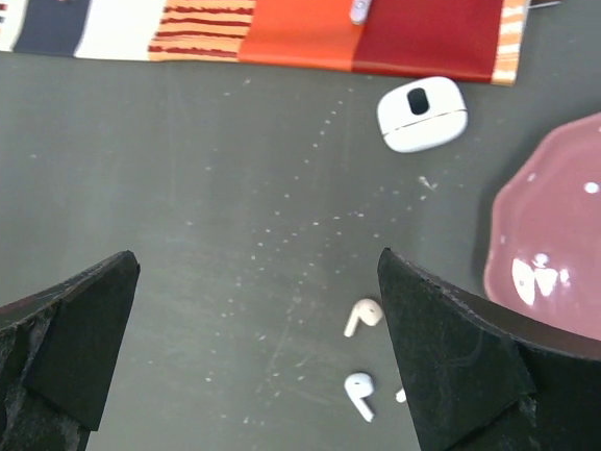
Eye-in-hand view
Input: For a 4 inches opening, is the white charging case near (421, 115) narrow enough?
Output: Yes.
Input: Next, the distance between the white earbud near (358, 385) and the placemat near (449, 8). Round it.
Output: Approximately 10 inches.
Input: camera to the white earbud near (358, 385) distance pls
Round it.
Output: Approximately 11 inches.
